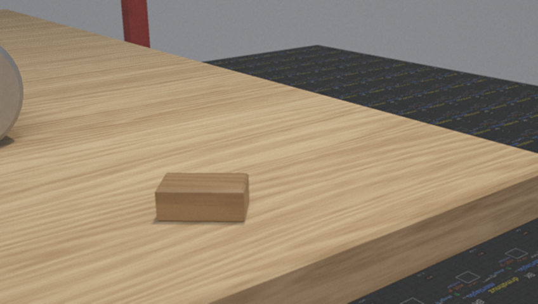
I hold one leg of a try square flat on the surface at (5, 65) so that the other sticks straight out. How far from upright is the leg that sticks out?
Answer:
90°
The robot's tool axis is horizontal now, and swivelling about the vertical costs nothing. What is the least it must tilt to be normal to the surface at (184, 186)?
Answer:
89°
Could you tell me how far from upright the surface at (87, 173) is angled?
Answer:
90°
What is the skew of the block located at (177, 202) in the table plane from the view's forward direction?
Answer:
86°
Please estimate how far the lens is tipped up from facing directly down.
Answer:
71°
